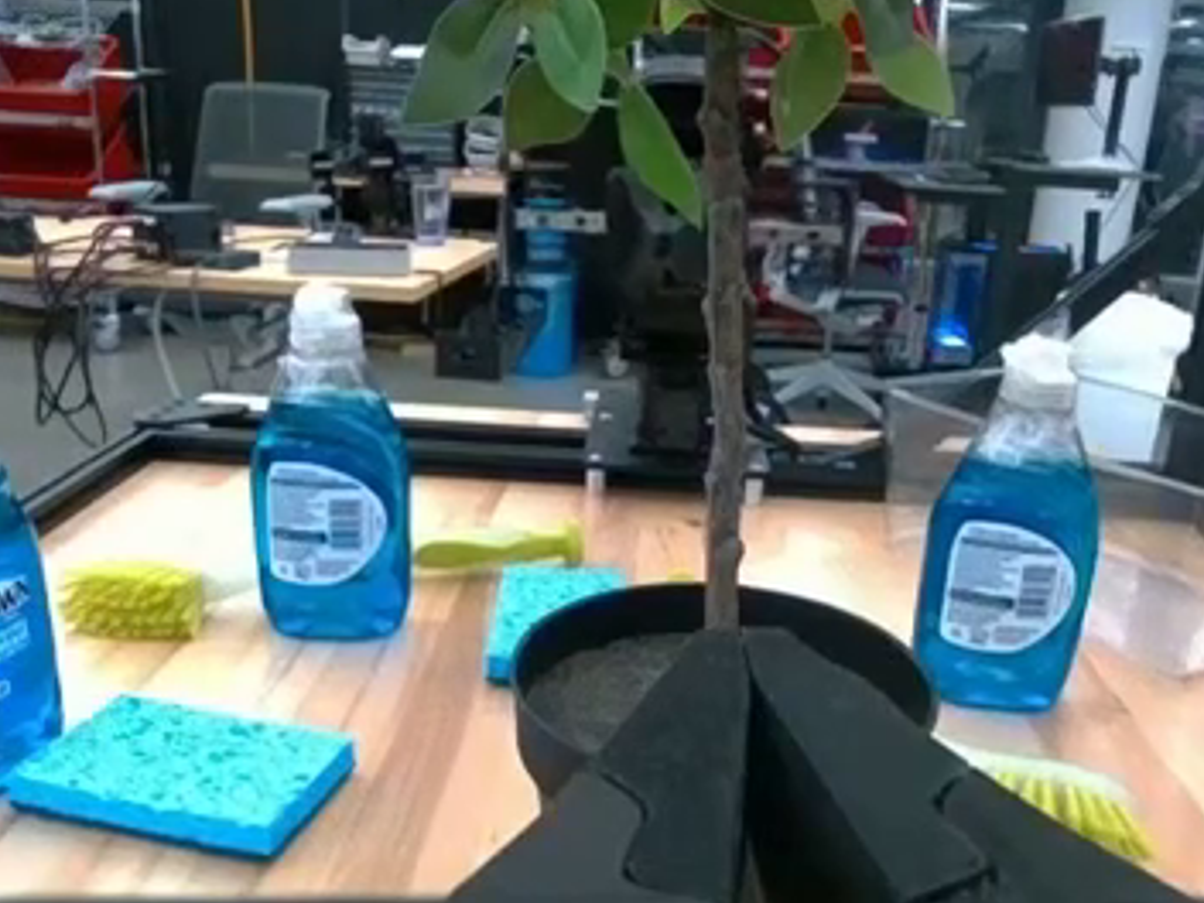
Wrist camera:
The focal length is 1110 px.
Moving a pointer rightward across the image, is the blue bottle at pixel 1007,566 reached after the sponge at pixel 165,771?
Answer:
yes
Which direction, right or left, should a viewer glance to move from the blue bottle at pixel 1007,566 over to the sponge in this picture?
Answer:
left
